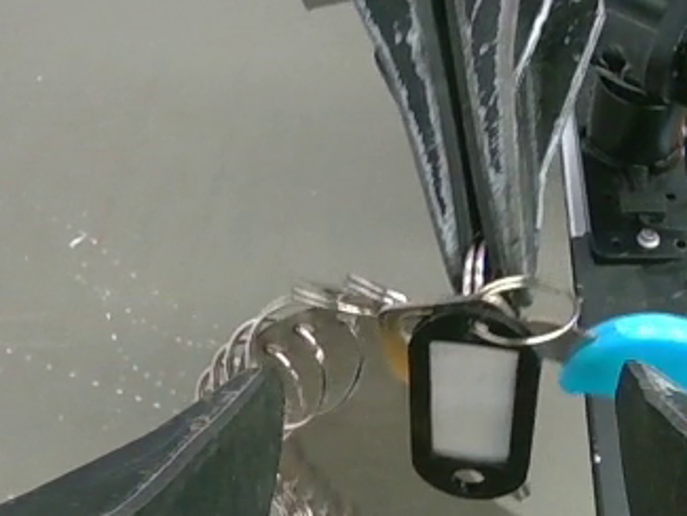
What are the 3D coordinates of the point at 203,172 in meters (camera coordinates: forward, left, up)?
(0.573, 0.092, 0.057)

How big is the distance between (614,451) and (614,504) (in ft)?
0.10

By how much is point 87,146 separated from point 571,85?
1.603 ft

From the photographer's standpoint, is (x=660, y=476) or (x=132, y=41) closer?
(x=660, y=476)

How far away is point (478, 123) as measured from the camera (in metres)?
0.13

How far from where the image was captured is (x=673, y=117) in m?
0.49

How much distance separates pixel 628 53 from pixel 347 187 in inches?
7.96

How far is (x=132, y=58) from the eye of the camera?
65.7 cm

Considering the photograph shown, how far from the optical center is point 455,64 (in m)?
0.13

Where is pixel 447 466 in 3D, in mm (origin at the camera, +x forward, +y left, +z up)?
(142, -18, -36)

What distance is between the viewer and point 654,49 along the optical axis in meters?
0.43

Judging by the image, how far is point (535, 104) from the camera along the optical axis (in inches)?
6.47

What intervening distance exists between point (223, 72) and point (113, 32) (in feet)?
0.35

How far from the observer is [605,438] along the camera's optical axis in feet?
1.40

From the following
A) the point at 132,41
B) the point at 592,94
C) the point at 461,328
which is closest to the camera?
the point at 461,328

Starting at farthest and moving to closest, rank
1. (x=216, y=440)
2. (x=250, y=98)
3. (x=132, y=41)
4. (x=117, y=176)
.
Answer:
(x=132, y=41), (x=250, y=98), (x=117, y=176), (x=216, y=440)

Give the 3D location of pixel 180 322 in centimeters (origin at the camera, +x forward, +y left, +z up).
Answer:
(49.8, 9.4, -3.8)

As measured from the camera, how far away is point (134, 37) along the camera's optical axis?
2.206 ft

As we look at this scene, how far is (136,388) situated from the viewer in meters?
0.47

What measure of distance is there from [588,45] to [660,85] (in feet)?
0.97

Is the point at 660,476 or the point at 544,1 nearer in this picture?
the point at 660,476

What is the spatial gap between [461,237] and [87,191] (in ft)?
1.55

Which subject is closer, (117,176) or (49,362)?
(49,362)
